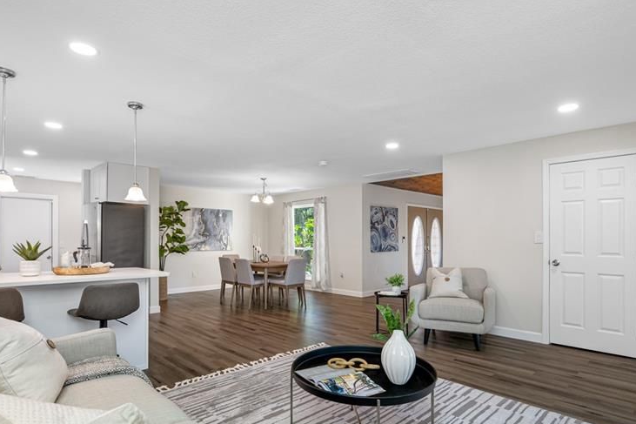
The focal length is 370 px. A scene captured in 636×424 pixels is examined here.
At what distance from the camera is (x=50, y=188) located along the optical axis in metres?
7.35

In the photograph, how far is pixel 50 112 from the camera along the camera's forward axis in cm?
344

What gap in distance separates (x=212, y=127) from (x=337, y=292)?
16.6 feet

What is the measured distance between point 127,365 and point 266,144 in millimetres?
3091

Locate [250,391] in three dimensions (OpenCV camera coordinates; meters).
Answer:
(-0.53, 1.41, 2.75)

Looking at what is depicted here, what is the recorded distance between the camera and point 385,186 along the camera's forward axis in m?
8.24

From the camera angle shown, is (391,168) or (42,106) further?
(391,168)

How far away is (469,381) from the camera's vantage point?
301 cm

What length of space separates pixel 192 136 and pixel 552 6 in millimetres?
3440

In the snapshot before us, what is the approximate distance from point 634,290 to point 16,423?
485 cm

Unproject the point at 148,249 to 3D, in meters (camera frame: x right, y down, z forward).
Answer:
(-2.91, 0.66, 6.16)

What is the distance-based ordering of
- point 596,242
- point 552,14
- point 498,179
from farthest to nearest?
point 498,179
point 596,242
point 552,14

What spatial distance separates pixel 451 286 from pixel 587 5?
120 inches

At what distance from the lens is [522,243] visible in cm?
440

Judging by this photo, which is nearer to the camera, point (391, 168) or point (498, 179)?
point (498, 179)

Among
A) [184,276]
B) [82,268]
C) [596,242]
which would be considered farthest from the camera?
[184,276]

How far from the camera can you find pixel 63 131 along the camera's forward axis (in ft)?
13.2

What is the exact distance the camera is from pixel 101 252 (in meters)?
5.70

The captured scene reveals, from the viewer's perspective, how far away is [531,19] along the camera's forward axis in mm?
2063

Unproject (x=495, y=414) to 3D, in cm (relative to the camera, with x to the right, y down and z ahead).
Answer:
(122, 140, 243)

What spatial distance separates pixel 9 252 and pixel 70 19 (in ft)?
22.5

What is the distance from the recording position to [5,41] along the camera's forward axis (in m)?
2.22

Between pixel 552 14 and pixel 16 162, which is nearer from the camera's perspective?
pixel 552 14
